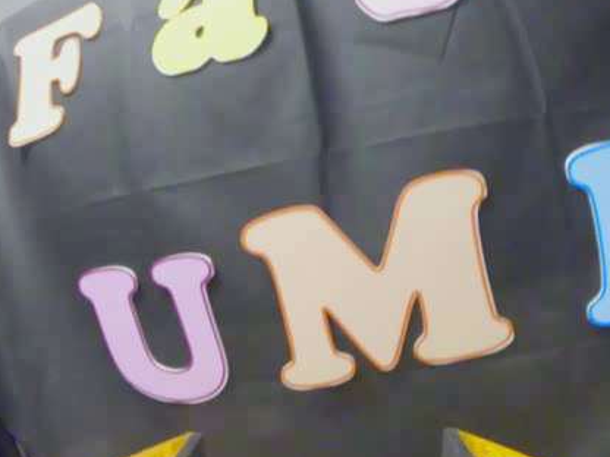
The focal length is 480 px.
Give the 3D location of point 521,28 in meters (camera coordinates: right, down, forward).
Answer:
(0.326, -0.359, 0.628)

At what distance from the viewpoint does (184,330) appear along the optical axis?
782mm

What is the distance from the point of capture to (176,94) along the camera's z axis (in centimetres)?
78.7

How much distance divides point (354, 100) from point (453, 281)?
341 mm

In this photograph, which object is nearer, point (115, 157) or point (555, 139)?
point (555, 139)

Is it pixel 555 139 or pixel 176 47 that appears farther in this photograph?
pixel 176 47

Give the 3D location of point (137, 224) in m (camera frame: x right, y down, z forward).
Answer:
(-0.294, -0.009, 0.807)

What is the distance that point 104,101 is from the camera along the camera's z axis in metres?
0.835

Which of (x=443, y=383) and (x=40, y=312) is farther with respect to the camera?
(x=40, y=312)

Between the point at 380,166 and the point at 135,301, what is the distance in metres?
0.497

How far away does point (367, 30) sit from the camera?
695 millimetres

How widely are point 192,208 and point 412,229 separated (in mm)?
354

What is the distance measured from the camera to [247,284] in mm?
747

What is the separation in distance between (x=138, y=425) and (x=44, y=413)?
271mm

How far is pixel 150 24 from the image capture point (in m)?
0.811

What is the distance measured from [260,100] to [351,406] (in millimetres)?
572

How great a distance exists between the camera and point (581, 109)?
0.605 meters

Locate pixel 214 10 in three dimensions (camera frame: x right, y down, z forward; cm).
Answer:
(-16.5, -44.7, 77.0)

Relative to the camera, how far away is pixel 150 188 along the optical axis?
0.799m

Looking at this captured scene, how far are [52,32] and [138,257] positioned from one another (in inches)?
25.01

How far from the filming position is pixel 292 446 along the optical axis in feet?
2.384
